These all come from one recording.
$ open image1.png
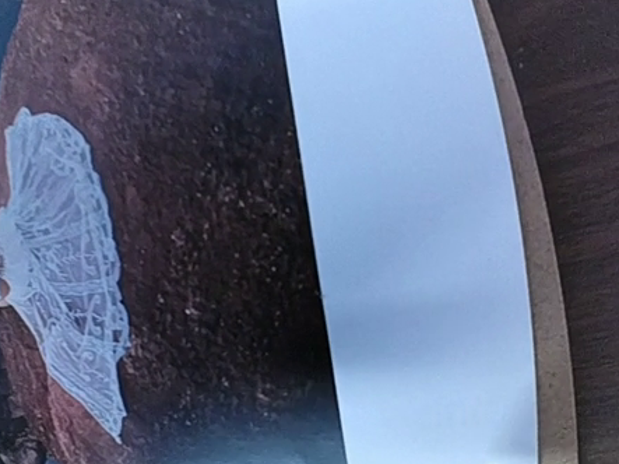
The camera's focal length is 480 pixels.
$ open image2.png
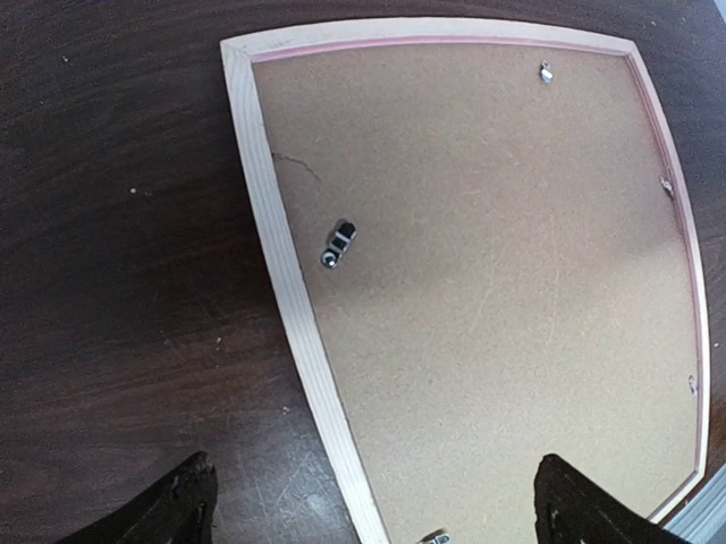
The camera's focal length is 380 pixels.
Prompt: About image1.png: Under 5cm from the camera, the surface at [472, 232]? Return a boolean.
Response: False

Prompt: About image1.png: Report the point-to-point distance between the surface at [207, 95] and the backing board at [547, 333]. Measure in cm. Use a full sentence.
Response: As the crow flies, the surface at [207, 95] to the backing board at [547, 333] is 10.8cm.

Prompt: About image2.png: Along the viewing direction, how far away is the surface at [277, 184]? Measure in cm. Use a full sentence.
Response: Looking through the camera, the surface at [277, 184] is about 17.6cm away.

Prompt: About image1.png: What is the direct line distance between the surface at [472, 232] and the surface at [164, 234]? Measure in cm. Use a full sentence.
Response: The surface at [472, 232] and the surface at [164, 234] sit about 8.4cm from each other.

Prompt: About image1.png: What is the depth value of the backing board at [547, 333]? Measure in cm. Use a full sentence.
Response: The range from the camera to the backing board at [547, 333] is 10.0cm.

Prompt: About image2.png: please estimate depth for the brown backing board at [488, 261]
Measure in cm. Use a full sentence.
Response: The distance from the camera to the brown backing board at [488, 261] comes out to 20.6cm.

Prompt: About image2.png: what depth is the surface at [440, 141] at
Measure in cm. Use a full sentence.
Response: Relative to the camera, the surface at [440, 141] sits at a depth of 20.3cm.

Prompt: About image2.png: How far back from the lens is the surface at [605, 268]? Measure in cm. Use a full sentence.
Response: The distance from the camera to the surface at [605, 268] is 22.7cm.

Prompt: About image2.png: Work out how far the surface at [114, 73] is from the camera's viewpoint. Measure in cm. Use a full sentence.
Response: The camera sees the surface at [114, 73] at a depth of 16.4cm.

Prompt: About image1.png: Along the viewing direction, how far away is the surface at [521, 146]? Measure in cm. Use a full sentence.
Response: Relative to the camera, the surface at [521, 146] sits at a depth of 10.2cm.

